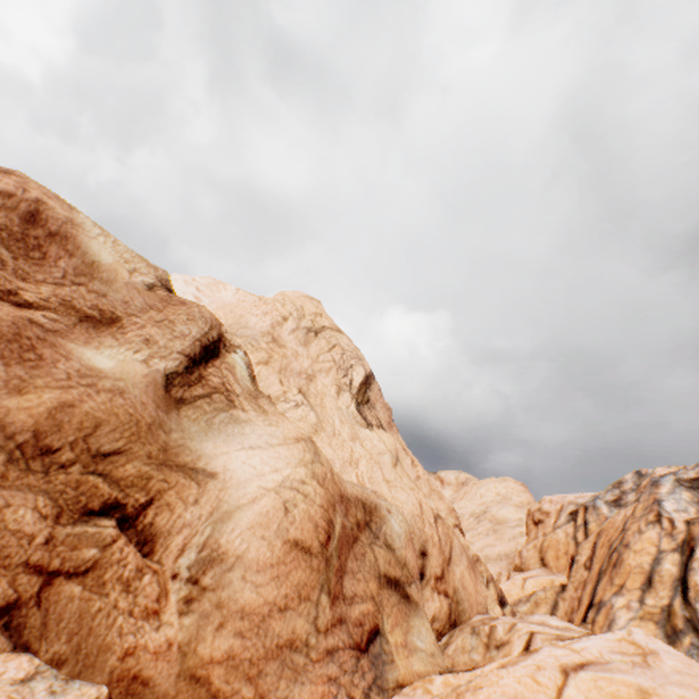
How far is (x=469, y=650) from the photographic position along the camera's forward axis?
13.3 m

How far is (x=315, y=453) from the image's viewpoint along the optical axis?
12.6m

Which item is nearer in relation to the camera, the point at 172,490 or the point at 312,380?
the point at 172,490

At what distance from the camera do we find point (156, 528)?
1014 centimetres

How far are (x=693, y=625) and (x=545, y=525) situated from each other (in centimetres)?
2824

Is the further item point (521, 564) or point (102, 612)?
point (521, 564)

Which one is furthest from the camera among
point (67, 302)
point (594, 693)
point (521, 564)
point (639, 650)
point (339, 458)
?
point (521, 564)

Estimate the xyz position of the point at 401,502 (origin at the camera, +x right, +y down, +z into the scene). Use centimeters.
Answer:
(186, 550, 1759)

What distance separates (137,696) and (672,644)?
63.1 feet

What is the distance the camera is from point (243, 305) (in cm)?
2406

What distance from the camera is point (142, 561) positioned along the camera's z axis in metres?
9.64

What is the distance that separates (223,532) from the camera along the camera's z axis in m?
10.4

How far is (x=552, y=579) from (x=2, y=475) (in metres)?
38.6

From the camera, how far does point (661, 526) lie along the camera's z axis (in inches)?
873

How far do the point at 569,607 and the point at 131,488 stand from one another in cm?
2784

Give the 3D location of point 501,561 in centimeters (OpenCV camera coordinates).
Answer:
(1416, 1985, 4528)

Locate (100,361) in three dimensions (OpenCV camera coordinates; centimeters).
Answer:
(-555, 33, 1171)

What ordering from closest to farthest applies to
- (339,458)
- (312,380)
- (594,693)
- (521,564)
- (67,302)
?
1. (594,693)
2. (67,302)
3. (339,458)
4. (312,380)
5. (521,564)

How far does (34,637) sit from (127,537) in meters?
2.13

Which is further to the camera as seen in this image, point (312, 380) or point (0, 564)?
point (312, 380)

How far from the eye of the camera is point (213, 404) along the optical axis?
12.6 meters

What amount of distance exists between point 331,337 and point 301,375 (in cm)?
236

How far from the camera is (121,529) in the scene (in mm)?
9753
